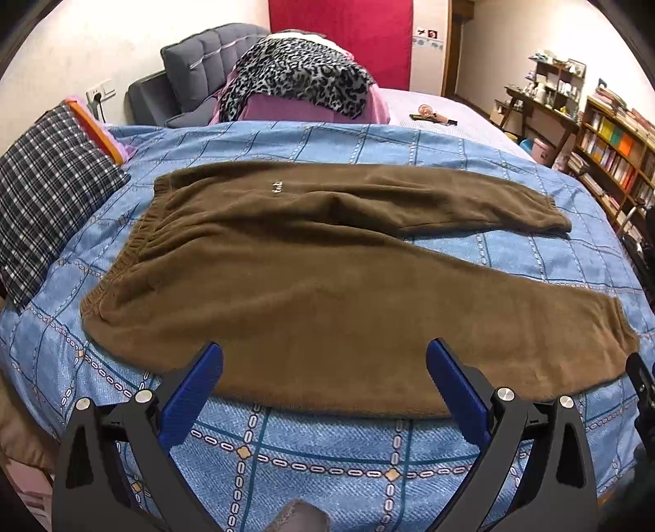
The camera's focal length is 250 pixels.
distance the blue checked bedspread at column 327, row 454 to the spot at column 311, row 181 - 0.416 m.
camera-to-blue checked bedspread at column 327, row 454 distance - 0.176 m.
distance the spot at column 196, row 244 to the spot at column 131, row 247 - 0.126 m.
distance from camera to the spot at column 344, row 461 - 0.172 m.
